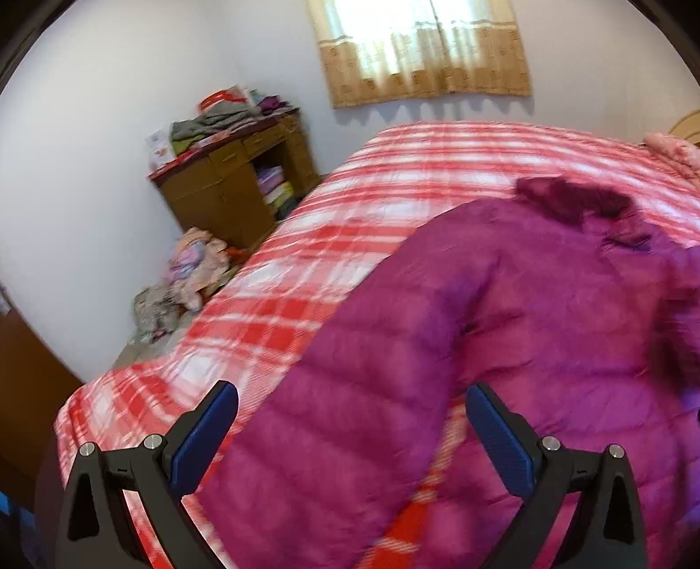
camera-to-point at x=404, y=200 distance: 480 mm.
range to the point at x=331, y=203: 546 mm.
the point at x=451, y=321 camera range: 210 mm.
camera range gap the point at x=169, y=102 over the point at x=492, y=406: 1264 mm.
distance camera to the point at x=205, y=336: 329 mm.
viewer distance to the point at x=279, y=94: 1904 mm.
